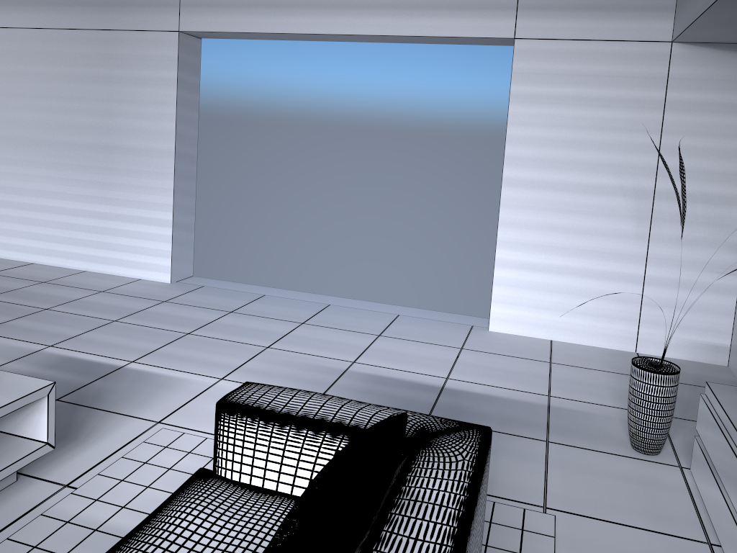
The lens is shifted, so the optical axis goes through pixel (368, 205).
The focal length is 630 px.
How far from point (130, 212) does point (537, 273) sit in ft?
11.8

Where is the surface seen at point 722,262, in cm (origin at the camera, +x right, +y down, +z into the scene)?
(246, 39, 441)

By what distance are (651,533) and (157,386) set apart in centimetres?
249

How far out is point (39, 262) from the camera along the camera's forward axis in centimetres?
612

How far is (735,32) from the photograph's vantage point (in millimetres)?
3914

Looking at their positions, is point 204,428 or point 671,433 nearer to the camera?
point 204,428

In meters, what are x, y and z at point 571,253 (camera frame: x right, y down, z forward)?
(1.50, 0.35, 4.70)

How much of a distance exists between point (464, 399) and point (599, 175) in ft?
6.59

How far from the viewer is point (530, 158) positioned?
15.5 feet

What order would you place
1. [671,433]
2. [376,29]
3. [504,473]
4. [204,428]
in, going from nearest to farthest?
1. [504,473]
2. [204,428]
3. [671,433]
4. [376,29]

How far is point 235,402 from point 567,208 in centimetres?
327

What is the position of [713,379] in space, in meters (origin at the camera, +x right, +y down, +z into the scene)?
(2.27, 1.14, 4.17)

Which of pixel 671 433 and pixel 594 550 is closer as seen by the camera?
pixel 594 550

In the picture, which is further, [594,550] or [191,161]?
[191,161]

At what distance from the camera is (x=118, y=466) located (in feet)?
8.70

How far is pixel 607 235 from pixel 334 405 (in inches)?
124

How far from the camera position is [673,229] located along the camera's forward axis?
4.48 m

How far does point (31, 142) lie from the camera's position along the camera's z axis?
6.02 m

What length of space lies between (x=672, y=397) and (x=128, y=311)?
12.2ft

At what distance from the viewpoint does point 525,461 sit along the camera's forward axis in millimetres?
2925

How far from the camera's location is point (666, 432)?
3.01 metres

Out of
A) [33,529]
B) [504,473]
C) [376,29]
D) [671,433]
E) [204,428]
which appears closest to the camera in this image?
[33,529]

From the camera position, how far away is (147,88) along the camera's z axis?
5606 mm
